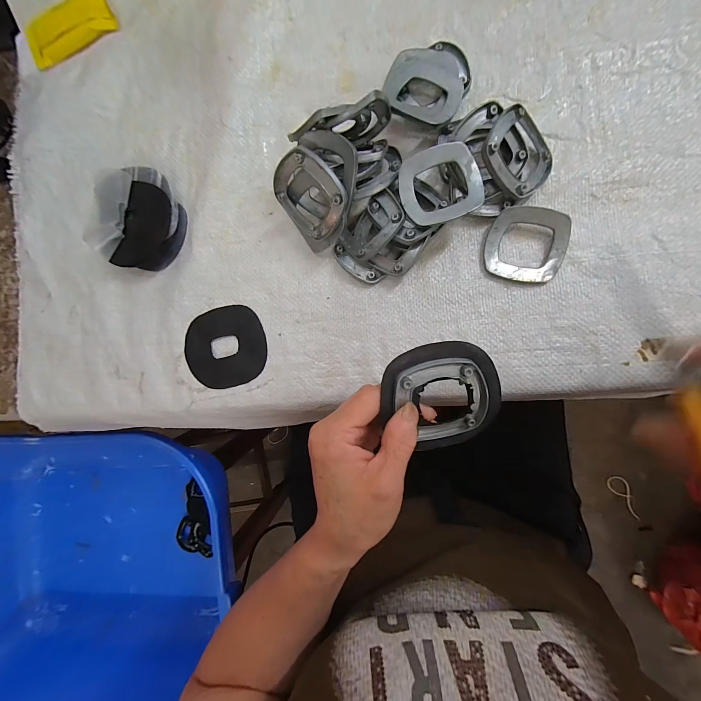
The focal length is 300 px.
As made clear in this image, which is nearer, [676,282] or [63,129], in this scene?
[676,282]

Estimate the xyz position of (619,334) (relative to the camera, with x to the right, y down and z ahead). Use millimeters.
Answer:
(215, -13, 238)

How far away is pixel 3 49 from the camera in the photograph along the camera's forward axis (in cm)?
35.0

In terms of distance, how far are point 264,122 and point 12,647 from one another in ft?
3.211

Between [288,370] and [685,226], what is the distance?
0.343 meters

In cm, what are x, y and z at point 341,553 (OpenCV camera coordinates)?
(-0.6, 12.5, 18.4)

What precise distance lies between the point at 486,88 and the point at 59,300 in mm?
472

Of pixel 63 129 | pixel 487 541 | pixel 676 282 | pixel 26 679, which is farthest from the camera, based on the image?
pixel 26 679

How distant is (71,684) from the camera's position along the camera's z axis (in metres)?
0.580

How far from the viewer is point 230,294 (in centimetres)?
29.3

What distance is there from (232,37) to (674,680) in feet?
5.617

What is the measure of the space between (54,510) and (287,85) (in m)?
0.886

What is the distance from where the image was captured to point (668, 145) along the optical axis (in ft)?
0.770

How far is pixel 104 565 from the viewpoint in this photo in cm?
60.3

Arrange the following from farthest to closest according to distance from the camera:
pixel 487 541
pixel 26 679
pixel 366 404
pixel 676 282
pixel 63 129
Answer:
pixel 26 679
pixel 63 129
pixel 487 541
pixel 676 282
pixel 366 404

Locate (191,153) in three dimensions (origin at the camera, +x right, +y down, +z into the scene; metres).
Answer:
(-0.162, -0.200, 0.303)

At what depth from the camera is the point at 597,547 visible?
890 millimetres

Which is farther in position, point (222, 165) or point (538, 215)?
point (222, 165)

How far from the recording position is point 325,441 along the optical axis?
0.177 metres

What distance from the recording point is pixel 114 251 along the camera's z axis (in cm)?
29.3

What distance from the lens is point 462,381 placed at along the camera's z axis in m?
0.194

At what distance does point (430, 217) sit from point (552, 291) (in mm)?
121
